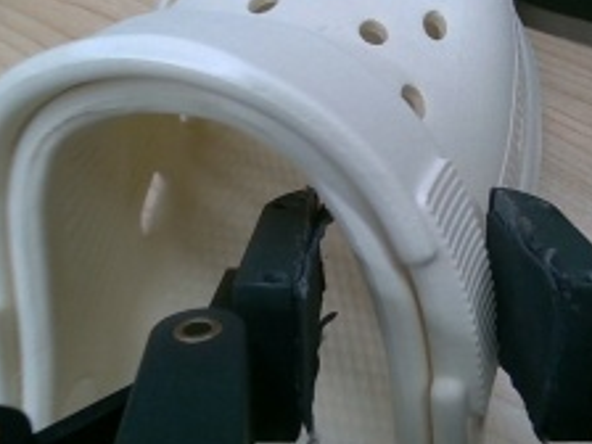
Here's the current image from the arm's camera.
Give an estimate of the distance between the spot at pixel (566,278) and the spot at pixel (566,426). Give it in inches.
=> 0.8 inches.
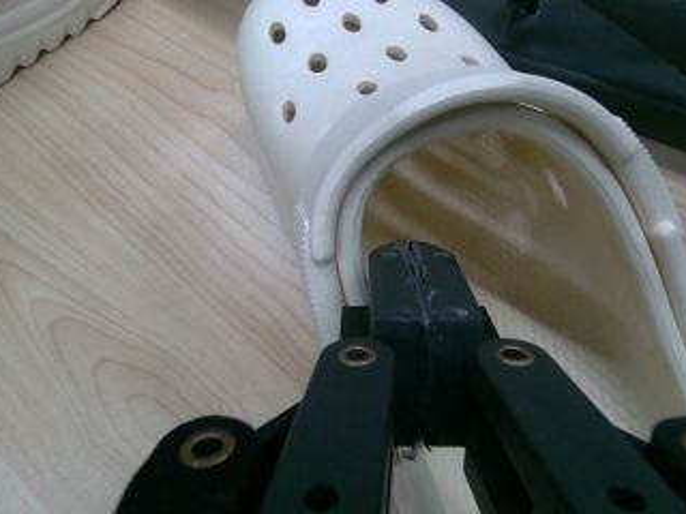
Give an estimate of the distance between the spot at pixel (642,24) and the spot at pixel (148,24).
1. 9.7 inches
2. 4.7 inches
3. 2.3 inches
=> 1. 9.7 inches
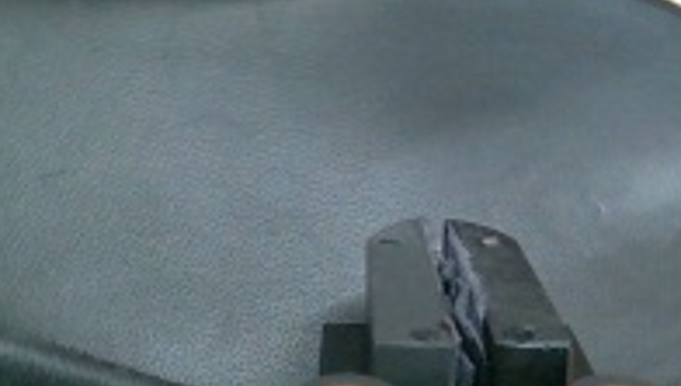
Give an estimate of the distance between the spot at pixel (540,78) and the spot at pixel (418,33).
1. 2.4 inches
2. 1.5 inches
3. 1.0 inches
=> 3. 1.0 inches
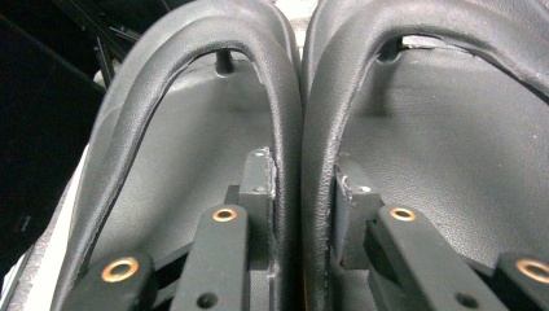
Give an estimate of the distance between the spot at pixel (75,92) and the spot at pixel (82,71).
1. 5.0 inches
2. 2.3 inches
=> 1. 5.0 inches
